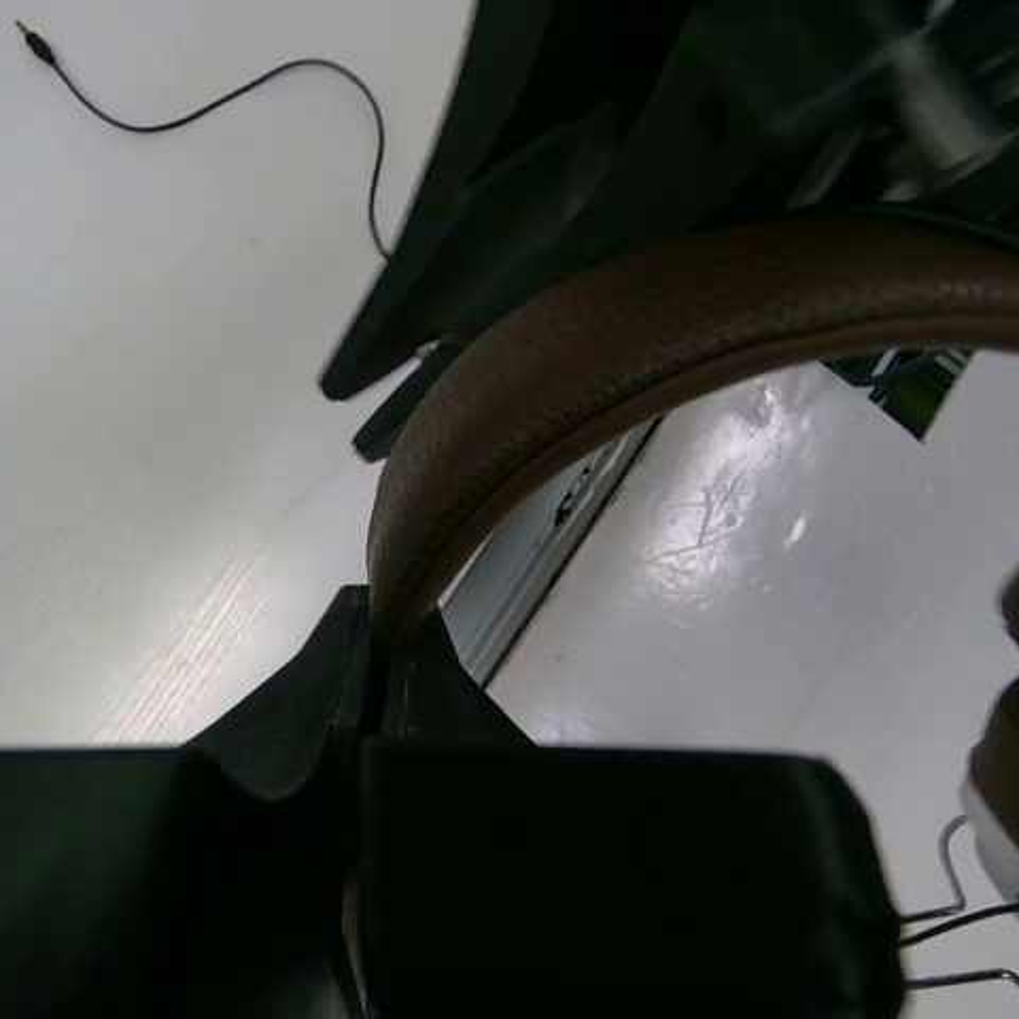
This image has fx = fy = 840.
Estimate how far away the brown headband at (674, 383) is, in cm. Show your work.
Actual span ~ 8.0 cm
Opposite edges: (376, 502), (1008, 251)
Apparent span = sqrt((1008 - 376)**2 + (502 - 251)**2) = 680 px
Depth = focal length * actual span / apparent span = 840 * 8.0 / 680 = 9.9 cm
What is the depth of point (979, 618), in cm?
46.0
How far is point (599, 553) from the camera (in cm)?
44.8
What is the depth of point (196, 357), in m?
0.441
